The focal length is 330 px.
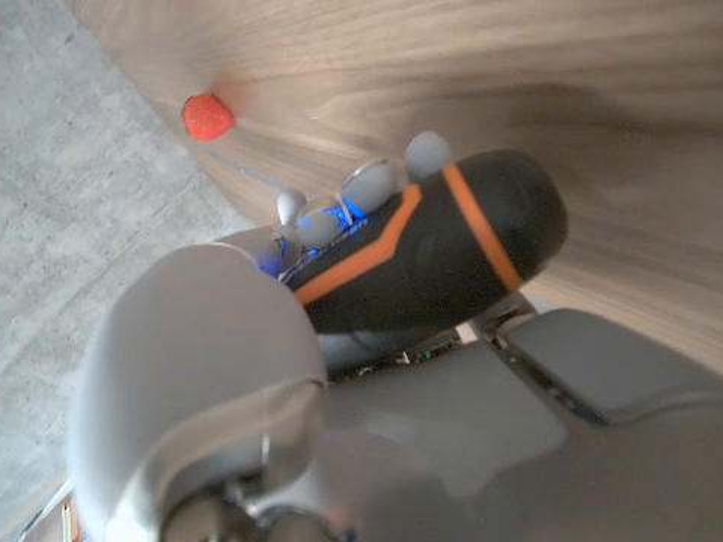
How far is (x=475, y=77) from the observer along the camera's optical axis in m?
0.11

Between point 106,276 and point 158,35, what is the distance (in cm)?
62.0

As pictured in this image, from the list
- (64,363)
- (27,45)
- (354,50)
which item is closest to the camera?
(354,50)

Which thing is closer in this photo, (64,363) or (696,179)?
(696,179)

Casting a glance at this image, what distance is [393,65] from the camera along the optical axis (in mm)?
128

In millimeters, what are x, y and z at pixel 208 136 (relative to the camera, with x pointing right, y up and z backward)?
(-149, 120, -308)

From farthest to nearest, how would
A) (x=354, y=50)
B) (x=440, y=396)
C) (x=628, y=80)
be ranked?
(x=354, y=50), (x=628, y=80), (x=440, y=396)

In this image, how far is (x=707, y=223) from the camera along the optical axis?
9.7cm

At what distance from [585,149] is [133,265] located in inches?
34.76

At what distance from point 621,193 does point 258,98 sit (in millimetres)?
217

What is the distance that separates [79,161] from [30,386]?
0.51 metres

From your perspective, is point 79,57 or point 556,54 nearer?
point 556,54

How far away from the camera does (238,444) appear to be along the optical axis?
45 mm

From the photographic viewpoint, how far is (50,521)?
623 mm

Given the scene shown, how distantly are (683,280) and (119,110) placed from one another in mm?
828

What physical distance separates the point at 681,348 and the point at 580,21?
0.11m

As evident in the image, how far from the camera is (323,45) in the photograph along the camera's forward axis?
0.15m

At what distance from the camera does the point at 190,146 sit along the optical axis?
0.66m

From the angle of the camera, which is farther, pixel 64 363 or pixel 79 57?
pixel 64 363

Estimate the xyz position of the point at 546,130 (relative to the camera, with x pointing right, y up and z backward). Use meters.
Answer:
(0.052, 0.037, -0.107)

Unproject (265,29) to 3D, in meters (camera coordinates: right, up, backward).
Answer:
(-0.050, 0.113, -0.168)

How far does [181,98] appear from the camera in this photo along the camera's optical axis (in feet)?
1.34

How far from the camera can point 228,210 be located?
850 millimetres
